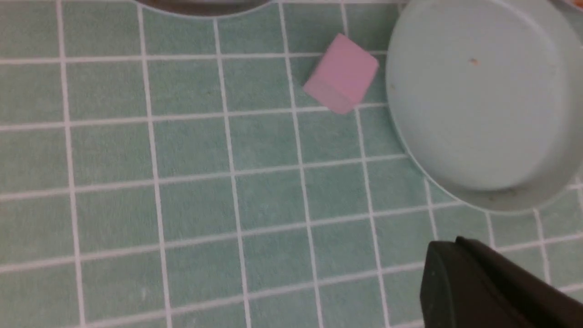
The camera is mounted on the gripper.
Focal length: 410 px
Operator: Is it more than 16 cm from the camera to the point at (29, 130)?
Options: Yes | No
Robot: Yes
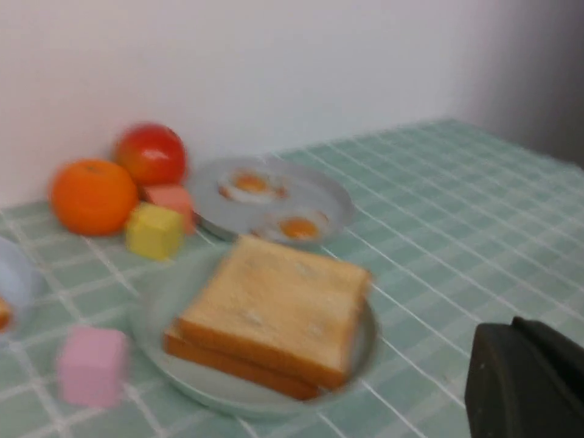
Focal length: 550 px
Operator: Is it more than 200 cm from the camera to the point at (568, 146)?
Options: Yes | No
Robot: No
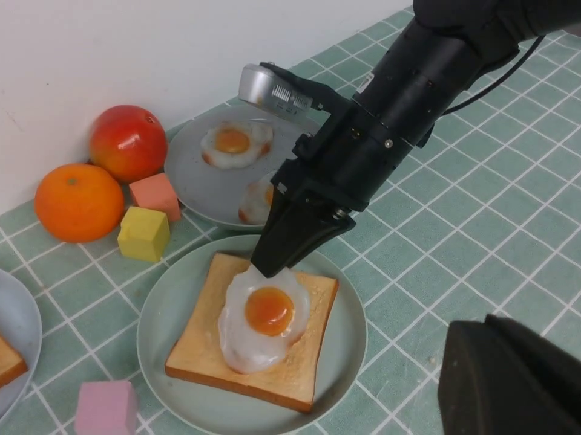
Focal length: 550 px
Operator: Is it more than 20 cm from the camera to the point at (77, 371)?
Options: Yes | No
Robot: Yes
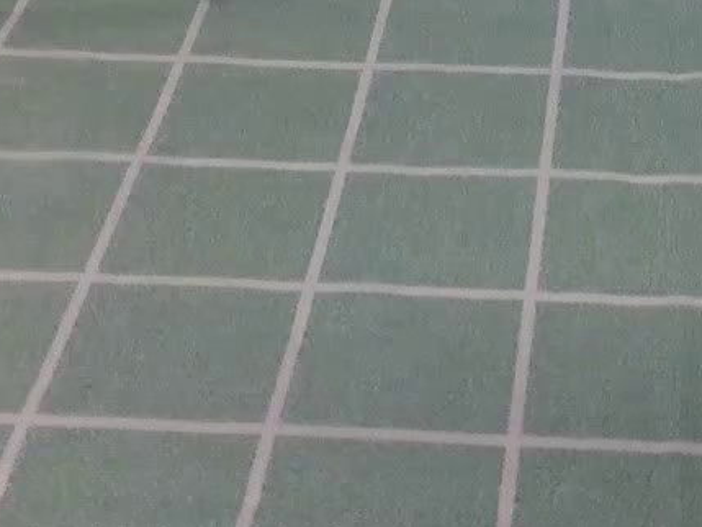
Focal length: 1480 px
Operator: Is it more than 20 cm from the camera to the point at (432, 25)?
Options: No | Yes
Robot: Yes
